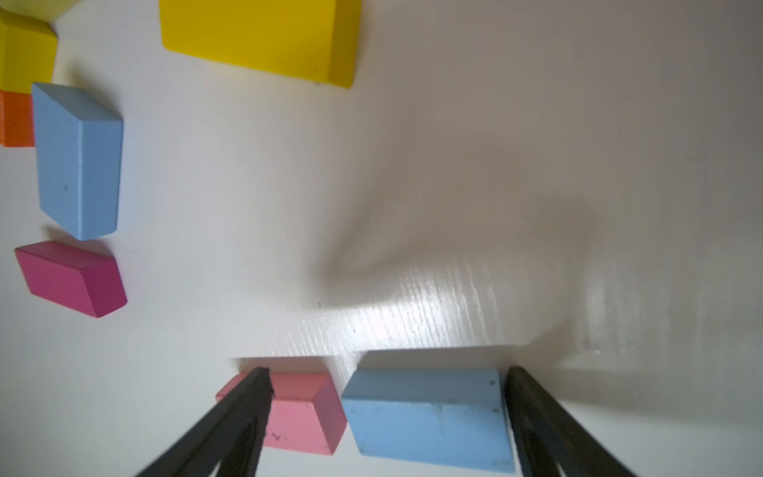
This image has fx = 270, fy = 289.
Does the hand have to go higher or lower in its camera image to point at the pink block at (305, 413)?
down
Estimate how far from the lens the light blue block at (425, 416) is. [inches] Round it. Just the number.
4
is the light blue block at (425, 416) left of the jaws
No
